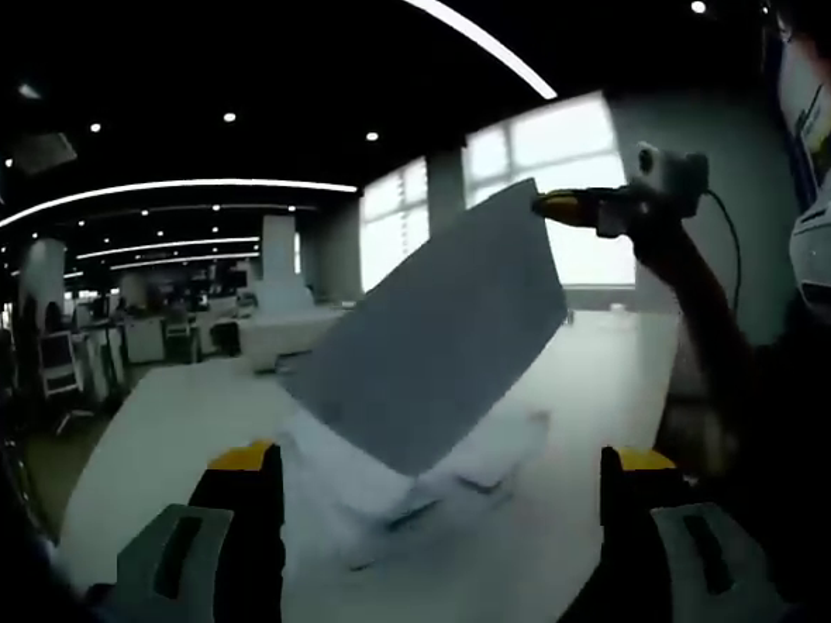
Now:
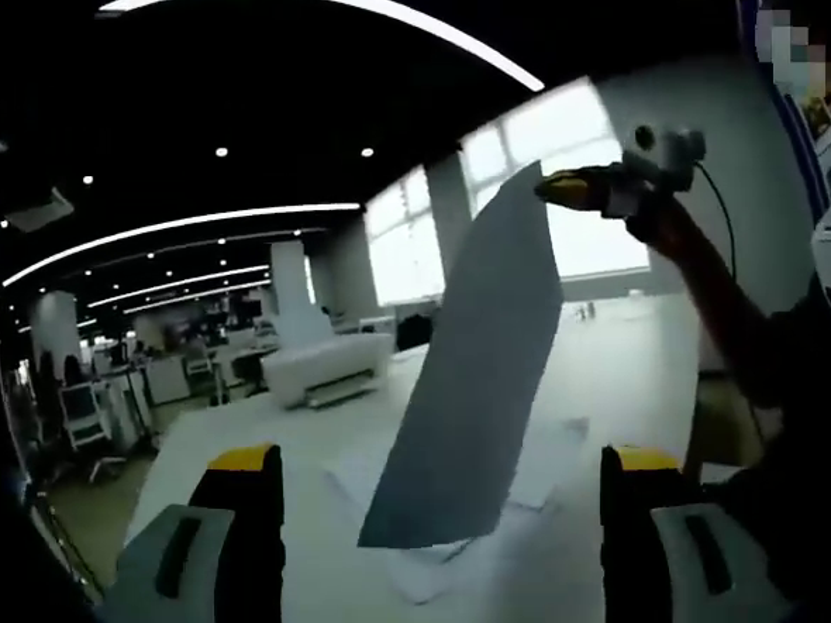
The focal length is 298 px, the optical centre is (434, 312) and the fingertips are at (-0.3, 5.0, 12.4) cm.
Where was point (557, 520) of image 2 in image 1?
[508, 503]
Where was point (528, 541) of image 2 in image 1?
[477, 518]
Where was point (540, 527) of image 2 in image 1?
[490, 506]
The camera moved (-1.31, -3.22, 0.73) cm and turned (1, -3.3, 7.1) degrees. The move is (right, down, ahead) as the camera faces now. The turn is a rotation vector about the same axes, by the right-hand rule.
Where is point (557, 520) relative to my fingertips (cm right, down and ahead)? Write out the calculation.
In image 1: (508, 503)
Lens distortion: too large to triangulate
Depth ≈ 24.2 cm
Right of the camera ≈ 13.1 cm
Down from the camera ≈ 22.3 cm
Offset = (right, down, depth) - fingertips = (13.1, 22.3, 24.2) - (-0.3, 5.0, 12.4) = (13.4, 17.3, 11.8) cm
Would closing now pinch that exact spot? no
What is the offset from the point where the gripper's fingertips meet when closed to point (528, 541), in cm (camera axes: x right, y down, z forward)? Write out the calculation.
In image 1: (477, 518)
Lens distortion: too large to triangulate
Depth ≈ 22.2 cm
Right of the camera ≈ 9.4 cm
Down from the camera ≈ 23.0 cm
Offset = (right, down, depth) - fingertips = (9.4, 23.0, 22.2) - (-0.3, 5.0, 12.4) = (9.7, 18.0, 9.8) cm
Would closing now pinch that exact spot? no
